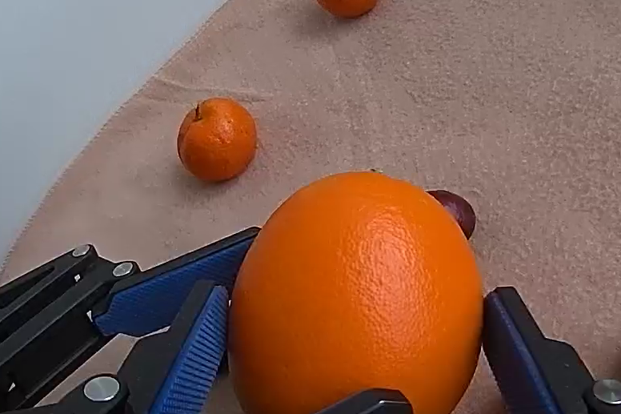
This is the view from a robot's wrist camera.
**Question:** If you packed items into a bag while scanning the picture left to right, would the big orange near column 356, row 302 go in after the stemmed mandarin near column 218, row 139?
**Answer:** yes

**Question:** To shift a digital zoom from framing the stemmed mandarin near column 218, row 139 to framing the big orange near column 356, row 302, which horizontal direction must the view pan in the image, left or right?
**Answer:** right

**Question:** First claim: the big orange near column 356, row 302 is nearer the camera than the stemmed mandarin near column 218, row 139. Second claim: the stemmed mandarin near column 218, row 139 is nearer the camera than the big orange near column 356, row 302. Which is false, the second claim or the first claim?
**Answer:** the second claim

**Question:** Suppose a cable pulls the stemmed mandarin near column 218, row 139 and the big orange near column 356, row 302 toward the lens at the same speed. Does the big orange near column 356, row 302 arrive first?
**Answer:** yes

